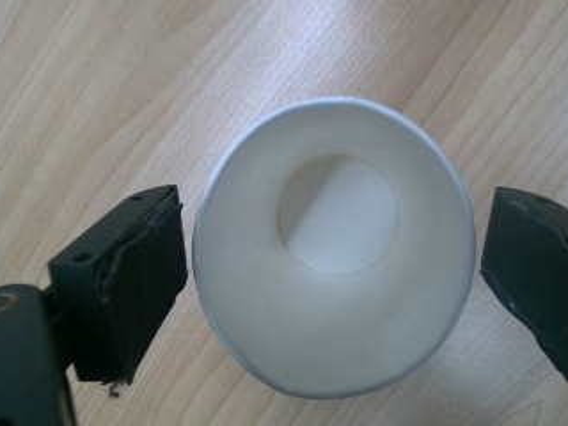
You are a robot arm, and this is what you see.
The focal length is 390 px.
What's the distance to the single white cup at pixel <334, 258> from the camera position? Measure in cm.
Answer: about 17.5 centimeters
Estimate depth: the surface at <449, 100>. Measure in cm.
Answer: about 15.9 centimeters
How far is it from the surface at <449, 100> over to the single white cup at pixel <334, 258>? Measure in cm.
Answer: about 8.5 centimeters
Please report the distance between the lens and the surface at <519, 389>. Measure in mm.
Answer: about 169 millimeters
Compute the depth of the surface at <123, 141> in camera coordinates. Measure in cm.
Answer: about 18.6 centimeters
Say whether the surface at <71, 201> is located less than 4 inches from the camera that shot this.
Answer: no
